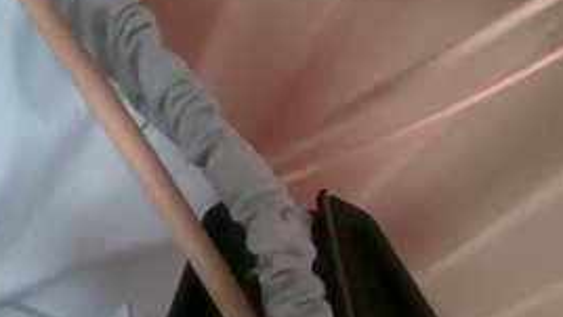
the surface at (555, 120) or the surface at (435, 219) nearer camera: surface at (555, 120)
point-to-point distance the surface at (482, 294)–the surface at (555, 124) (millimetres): 377
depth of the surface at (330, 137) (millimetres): 781
